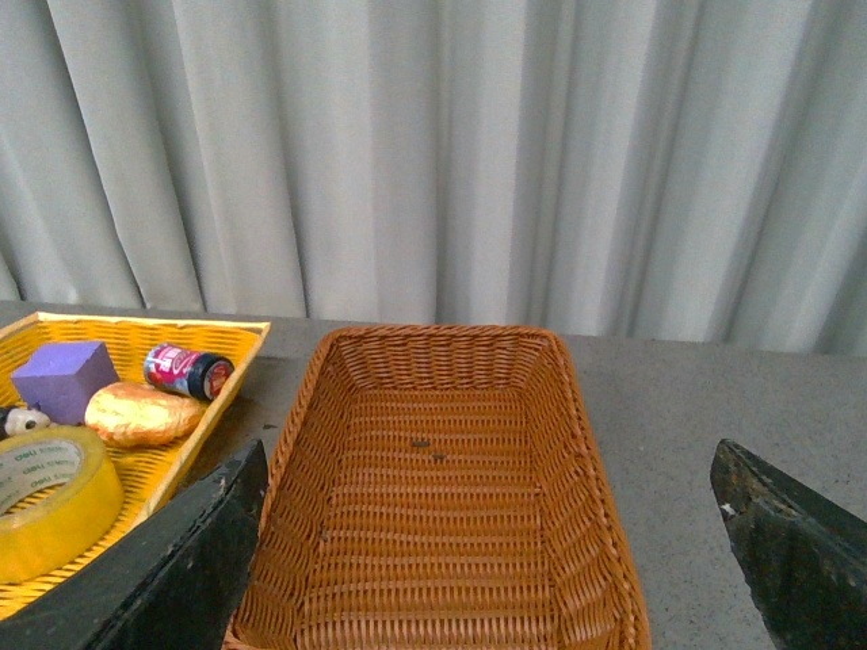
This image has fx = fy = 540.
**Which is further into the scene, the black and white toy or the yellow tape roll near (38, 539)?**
the black and white toy

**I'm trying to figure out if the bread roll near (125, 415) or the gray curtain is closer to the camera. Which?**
the bread roll

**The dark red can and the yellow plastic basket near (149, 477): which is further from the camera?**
the dark red can

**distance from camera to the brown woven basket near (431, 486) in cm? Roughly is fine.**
45 cm

